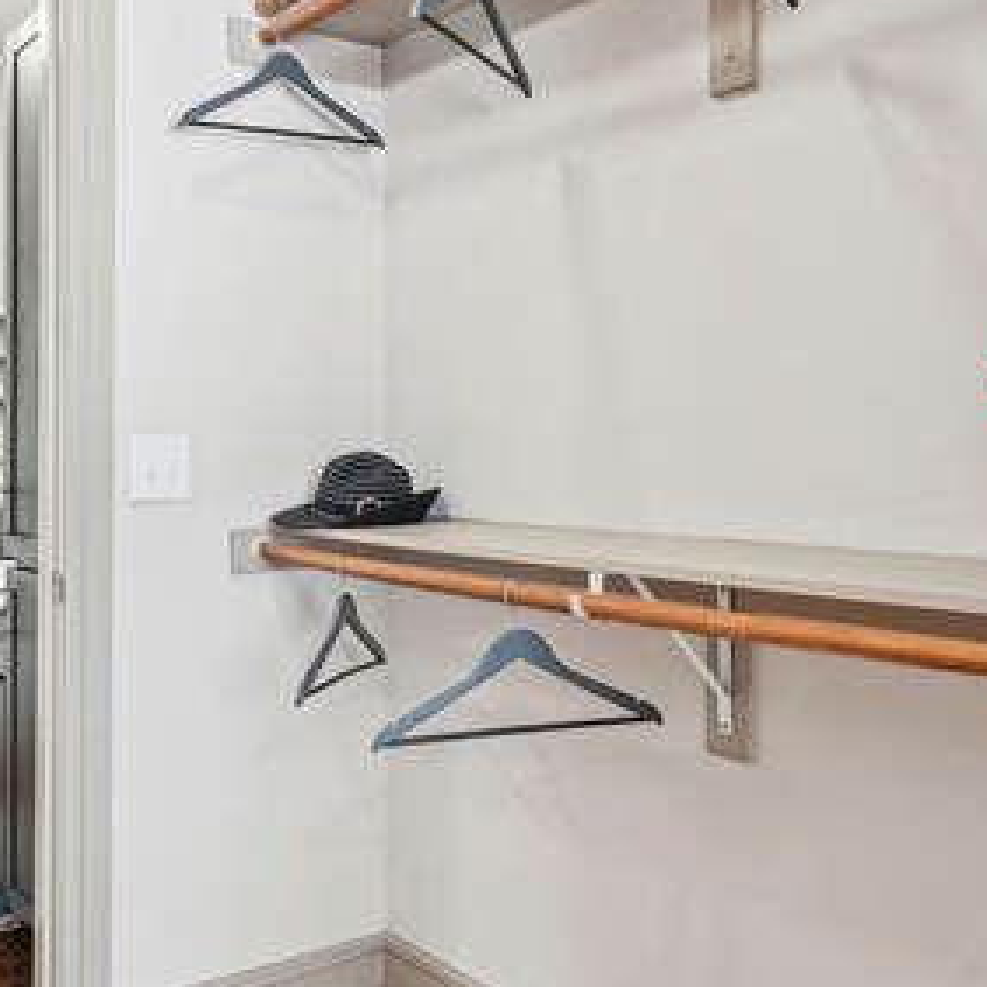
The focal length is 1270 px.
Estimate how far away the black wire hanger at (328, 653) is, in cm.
240.6
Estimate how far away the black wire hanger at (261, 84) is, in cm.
237.3
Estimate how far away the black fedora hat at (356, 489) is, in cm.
228.9
